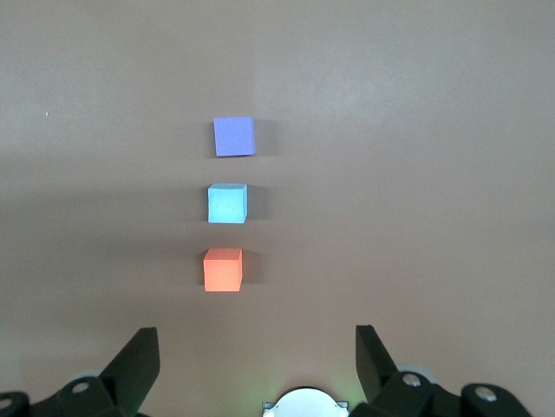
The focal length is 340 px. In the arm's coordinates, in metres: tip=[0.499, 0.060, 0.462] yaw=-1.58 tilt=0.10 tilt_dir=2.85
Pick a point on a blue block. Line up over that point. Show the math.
Blue block: pixel (226, 197)
Spot straight below the gripper: (278, 188)
Offset right in the image ≈ -0.083 m
Offset up in the image ≈ -0.004 m
Image right, in the arm's axes = (cos(yaw), sin(yaw)) = (cos(-1.58), sin(-1.58)) = (-0.009, -1.000)
Image up, in the arm's axes = (-sin(yaw), cos(yaw)) = (1.000, -0.009)
Move = offset right × image right + offset up × image up = -0.083 × (-0.009, -1.000) + (-0.004) × (1.000, -0.009) = (-0.003, 0.083) m
Target = tip + move = (0.499, 0.060) + (-0.003, 0.083) = (0.496, 0.143) m
Length of the move = √((-0.003)² + 0.083²) = 0.083 m
Lined up before moving (within 0.02 m)? 0.083 ≥ 0.02, so no
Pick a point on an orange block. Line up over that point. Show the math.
Orange block: pixel (222, 262)
Spot straight below the gripper: (278, 188)
Offset right in the image ≈ -0.098 m
Offset up in the image ≈ -0.122 m
Image right, in the arm's axes = (cos(yaw), sin(yaw)) = (cos(-1.58), sin(-1.58)) = (-0.009, -1.000)
Image up, in the arm's axes = (-sin(yaw), cos(yaw)) = (1.000, -0.009)
Move = offset right × image right + offset up × image up = -0.098 × (-0.009, -1.000) + (-0.122) × (1.000, -0.009) = (-0.121, 0.099) m
Target = tip + move = (0.499, 0.060) + (-0.121, 0.099) = (0.378, 0.159) m
Length of the move = √((-0.121)² + 0.099²) = 0.156 m
Lined up before moving (within 0.02 m)? 0.156 ≥ 0.02, so no
